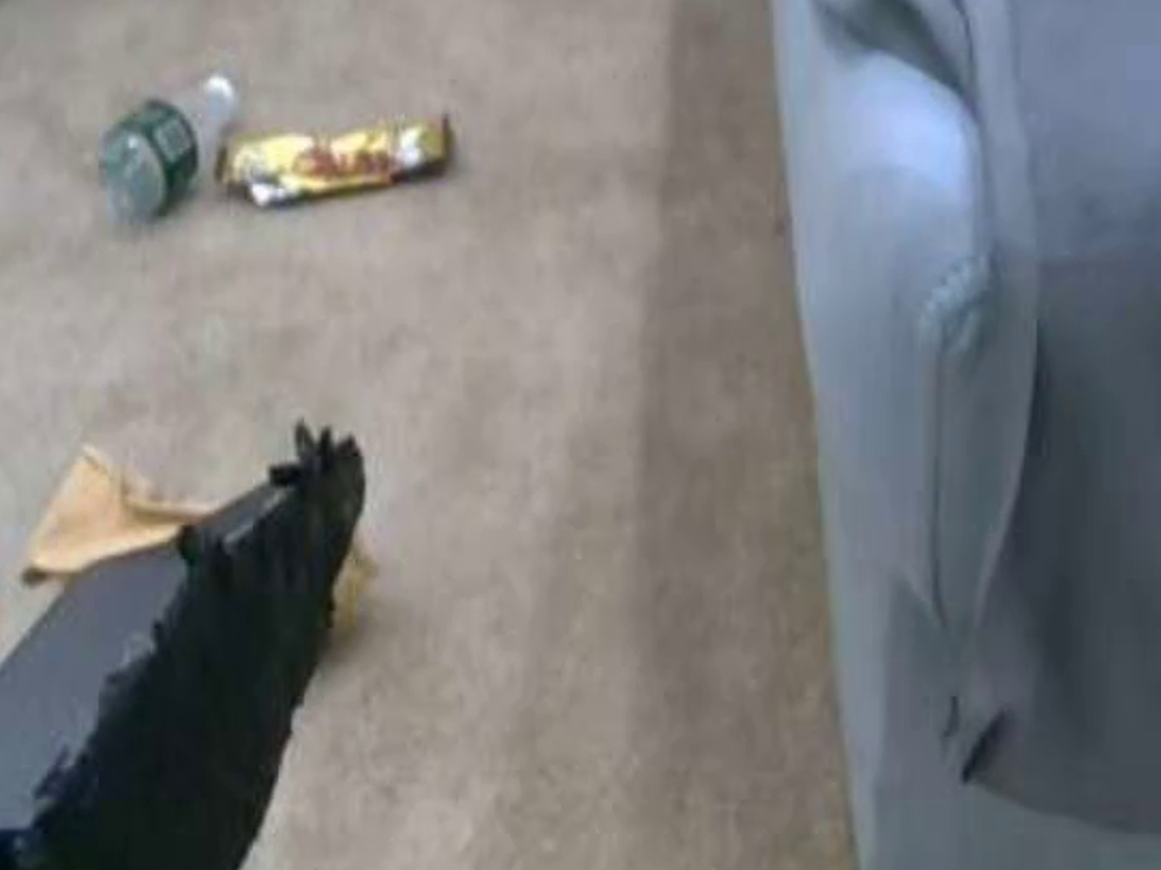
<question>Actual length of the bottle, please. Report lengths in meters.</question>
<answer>I'd say 0.157 m.</answer>
